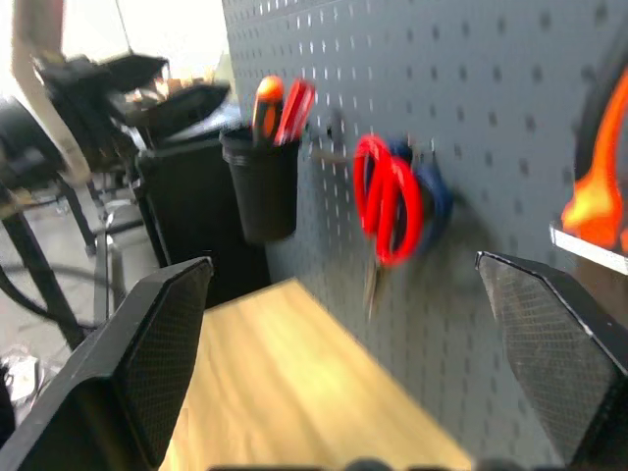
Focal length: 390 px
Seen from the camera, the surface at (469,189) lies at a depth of 25.8 cm.
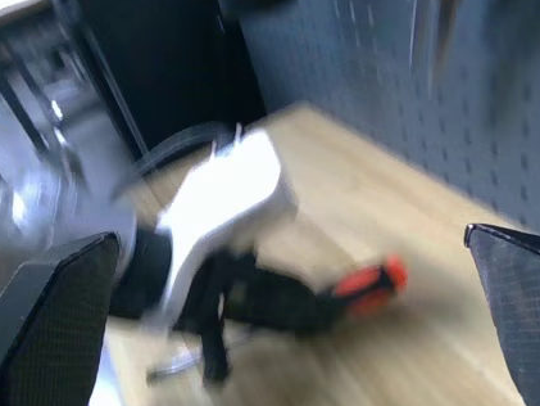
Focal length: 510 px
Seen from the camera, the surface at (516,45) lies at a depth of 29.0 cm.
